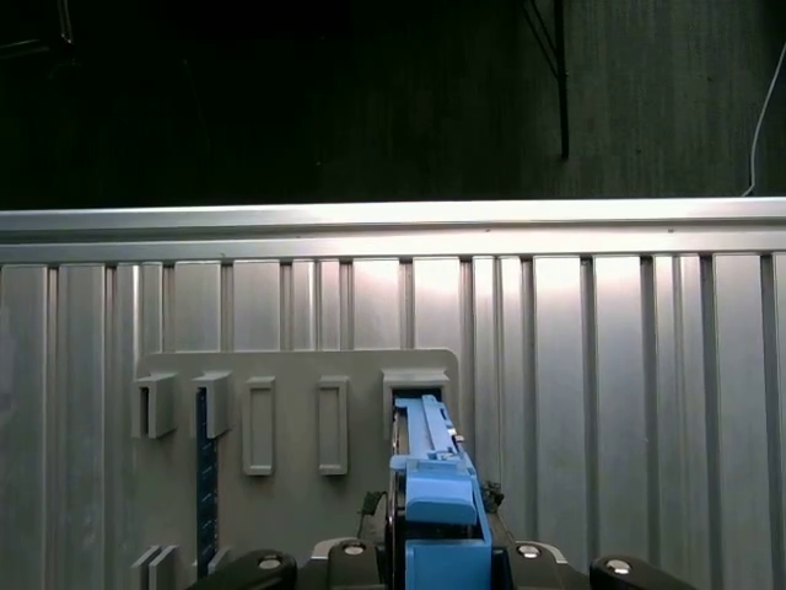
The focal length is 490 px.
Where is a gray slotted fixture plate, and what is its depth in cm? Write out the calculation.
Pixel: (299, 498)
Edge pixels: (296, 351), (299, 558)
Apparent span = sqrt((299 - 296)^2 + (558 - 351)^2) = 207 px
Physical span ≈ 13.0 cm
Depth = focal length * physical span / apparent span = 490 * 13.0 / 207 = 30.8 cm
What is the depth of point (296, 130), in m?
1.11
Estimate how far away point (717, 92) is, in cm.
108.4
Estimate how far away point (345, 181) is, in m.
1.10
